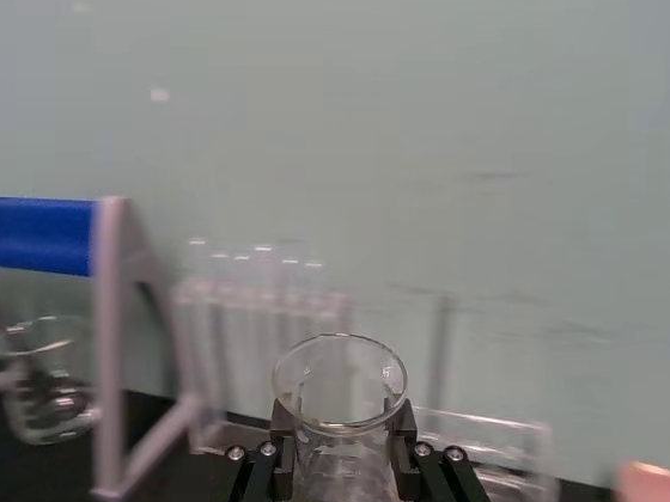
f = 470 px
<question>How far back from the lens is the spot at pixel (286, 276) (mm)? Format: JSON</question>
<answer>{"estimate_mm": 416}</answer>
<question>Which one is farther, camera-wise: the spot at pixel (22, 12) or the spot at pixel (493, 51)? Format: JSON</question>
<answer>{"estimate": "spot at pixel (22, 12)"}</answer>
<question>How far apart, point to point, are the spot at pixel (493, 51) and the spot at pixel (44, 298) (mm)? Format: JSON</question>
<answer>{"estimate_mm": 592}</answer>
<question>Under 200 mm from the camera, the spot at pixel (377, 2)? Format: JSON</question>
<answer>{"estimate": false}</answer>
